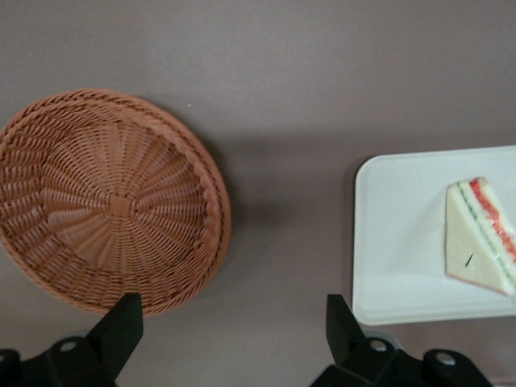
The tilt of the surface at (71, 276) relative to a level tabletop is 58 deg.
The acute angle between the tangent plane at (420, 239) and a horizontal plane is 0 deg.
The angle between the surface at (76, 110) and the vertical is 24 deg.
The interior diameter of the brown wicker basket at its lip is 269mm.
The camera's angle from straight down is 17 deg.
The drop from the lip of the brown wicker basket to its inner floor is 45mm.
